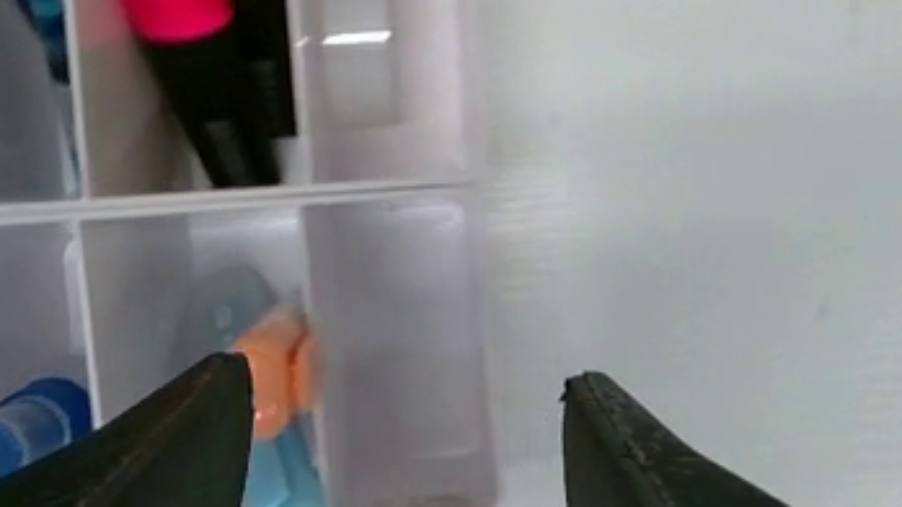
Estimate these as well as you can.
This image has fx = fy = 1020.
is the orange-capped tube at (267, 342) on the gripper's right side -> no
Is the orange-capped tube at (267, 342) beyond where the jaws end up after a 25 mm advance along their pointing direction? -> yes
